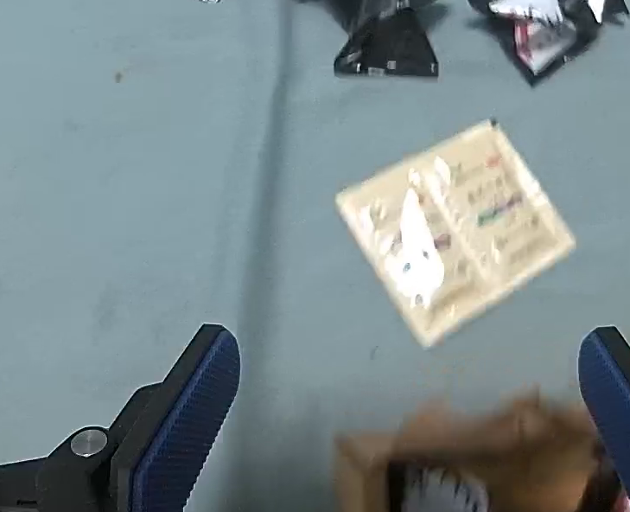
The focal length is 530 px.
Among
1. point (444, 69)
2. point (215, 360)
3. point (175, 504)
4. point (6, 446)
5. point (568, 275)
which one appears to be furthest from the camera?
point (444, 69)

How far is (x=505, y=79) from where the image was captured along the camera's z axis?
10.43 inches

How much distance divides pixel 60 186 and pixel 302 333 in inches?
5.33

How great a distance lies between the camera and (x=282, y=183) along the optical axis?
24.3 centimetres

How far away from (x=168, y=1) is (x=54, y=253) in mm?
150

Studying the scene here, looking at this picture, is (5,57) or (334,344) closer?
(334,344)

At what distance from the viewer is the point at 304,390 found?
0.221m

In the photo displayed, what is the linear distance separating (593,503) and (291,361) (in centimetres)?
14.1

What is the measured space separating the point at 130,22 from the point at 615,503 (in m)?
0.336

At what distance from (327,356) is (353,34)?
0.157m

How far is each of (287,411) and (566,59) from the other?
24.4cm

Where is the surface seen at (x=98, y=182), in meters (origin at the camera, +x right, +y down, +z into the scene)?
(-0.104, -0.032, 0.240)

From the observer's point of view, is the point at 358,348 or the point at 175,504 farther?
the point at 358,348

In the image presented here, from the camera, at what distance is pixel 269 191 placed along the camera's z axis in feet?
0.794

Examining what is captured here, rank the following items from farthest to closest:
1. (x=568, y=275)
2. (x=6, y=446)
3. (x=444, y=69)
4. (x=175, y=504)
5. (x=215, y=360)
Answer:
1. (x=444, y=69)
2. (x=568, y=275)
3. (x=6, y=446)
4. (x=215, y=360)
5. (x=175, y=504)

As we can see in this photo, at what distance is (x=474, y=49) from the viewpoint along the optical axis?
0.269m

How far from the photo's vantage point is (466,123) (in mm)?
256

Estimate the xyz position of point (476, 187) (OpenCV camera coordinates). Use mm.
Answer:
(77, -33, 247)

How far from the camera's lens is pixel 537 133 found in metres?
0.258

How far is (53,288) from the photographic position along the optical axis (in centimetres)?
22.6

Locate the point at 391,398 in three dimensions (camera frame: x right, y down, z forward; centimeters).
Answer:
(3.1, 6.1, 22.2)

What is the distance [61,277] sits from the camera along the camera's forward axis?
0.228 m

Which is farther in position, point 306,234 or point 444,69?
point 444,69
